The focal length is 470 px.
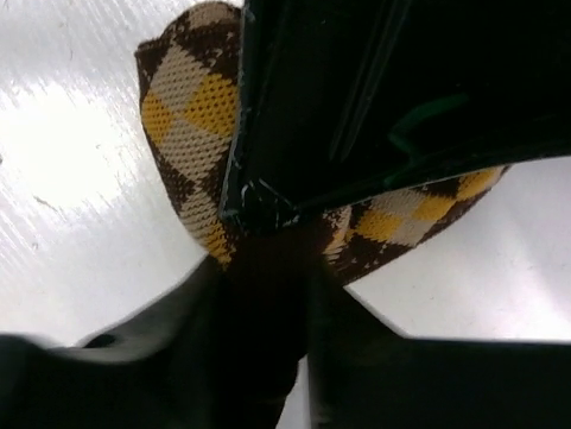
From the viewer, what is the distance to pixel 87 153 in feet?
0.486

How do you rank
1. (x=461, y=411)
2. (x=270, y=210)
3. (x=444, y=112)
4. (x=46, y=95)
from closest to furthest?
(x=461, y=411) → (x=444, y=112) → (x=270, y=210) → (x=46, y=95)

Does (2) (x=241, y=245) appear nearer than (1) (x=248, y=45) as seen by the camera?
No

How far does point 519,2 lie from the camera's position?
7.0 centimetres

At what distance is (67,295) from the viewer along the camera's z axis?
15.3cm

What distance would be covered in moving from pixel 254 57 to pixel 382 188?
0.038m

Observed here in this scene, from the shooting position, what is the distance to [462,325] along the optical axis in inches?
6.85

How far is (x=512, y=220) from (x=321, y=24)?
123 millimetres

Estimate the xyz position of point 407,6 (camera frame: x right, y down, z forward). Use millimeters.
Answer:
(20, -34, 76)

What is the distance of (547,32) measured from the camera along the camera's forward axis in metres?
0.071

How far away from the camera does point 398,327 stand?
17.1cm

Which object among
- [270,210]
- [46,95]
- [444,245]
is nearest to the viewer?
[270,210]

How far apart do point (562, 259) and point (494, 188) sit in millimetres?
40

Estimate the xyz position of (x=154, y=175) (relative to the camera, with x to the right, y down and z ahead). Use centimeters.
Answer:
(-4.3, -1.3, 15.2)

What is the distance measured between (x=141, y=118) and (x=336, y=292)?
0.268 ft

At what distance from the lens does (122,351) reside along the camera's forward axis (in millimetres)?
68

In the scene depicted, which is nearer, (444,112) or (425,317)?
(444,112)

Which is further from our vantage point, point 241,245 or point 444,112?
point 241,245

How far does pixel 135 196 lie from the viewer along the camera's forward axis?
0.152 metres

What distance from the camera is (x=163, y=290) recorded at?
0.157 m

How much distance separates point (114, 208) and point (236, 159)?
0.060 m

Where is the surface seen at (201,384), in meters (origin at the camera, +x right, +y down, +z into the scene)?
(-0.015, 0.030, 0.085)
